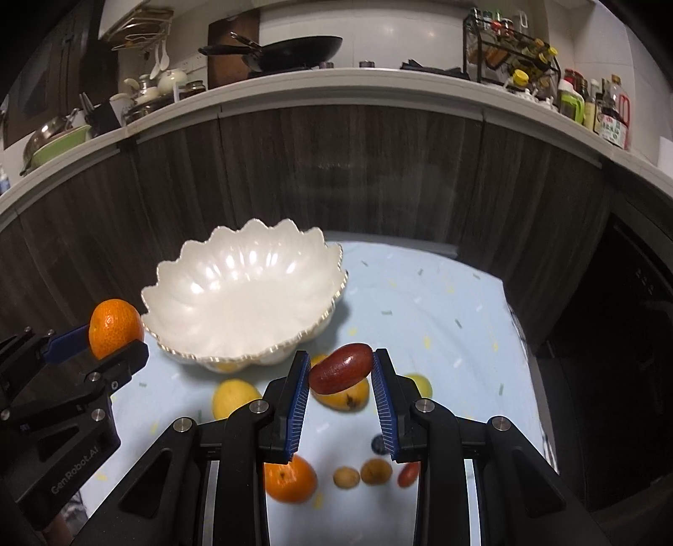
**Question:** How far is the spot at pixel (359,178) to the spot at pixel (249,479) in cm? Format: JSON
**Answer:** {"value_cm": 56.1}

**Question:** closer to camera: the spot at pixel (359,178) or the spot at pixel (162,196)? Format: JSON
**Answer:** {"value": "spot at pixel (359,178)"}

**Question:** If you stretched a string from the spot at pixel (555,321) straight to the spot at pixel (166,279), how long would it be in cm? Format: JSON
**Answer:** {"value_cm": 96.8}

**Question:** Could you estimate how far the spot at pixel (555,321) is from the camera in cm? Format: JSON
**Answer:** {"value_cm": 59.2}

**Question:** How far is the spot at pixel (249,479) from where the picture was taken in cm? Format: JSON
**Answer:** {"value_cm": 4.7}

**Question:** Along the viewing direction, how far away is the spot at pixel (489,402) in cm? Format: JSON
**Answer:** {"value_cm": 23.1}

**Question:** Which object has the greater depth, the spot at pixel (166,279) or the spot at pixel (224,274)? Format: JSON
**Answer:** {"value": "spot at pixel (224,274)"}

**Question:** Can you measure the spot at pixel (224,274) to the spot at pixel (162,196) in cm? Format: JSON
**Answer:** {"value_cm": 50.5}

